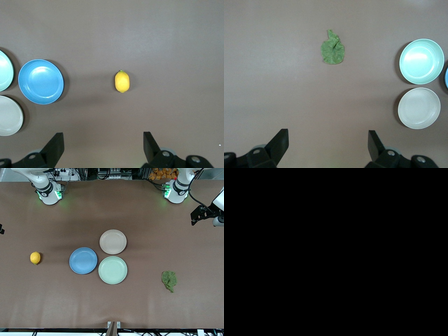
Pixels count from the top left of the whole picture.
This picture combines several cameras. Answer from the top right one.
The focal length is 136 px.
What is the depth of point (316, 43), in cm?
60.1
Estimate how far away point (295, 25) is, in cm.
59.0
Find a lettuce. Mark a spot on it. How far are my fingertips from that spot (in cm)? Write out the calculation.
Where the fingertips would meet: at (328, 136), depth ~ 16.4 cm
Lettuce: at (332, 52), depth ~ 60.3 cm
Forward = object depth - fingertip depth = 60.3 - 16.4 = 43.9 cm
Right of the fingertips ~ -0.8 cm
Down from the fingertips ~ -21.0 cm
Distance = sqrt(forward**2 + right**2 + down**2) = sqrt(43.9**2 + (-0.8)**2 + (-21.0)**2) = 48.7 cm
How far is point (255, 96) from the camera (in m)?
0.627
